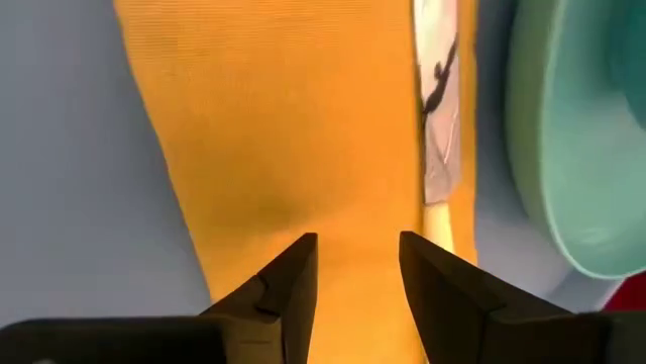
Prompt: Which lies at the greater depth: point x=418, y=95 or point x=538, y=282?
Response: point x=538, y=282

Prompt: Can you estimate how far point x=401, y=90 is from point x=186, y=68?
Response: 68 millimetres

Prompt: Distance from camera to point x=88, y=216: does it exceed 200 millimetres?
Response: no

Prompt: What's the distance from my viewpoint to point x=61, y=198?
Response: 88 millimetres

Prompt: Need to know if point x=401, y=90 is further from the camera than point x=186, y=68.
Response: yes

